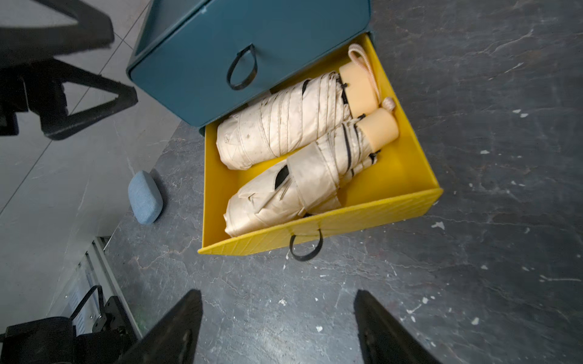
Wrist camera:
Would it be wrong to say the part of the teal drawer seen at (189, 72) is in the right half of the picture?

Yes.

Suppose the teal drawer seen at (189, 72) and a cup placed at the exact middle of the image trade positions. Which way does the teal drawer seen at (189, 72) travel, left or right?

Right.

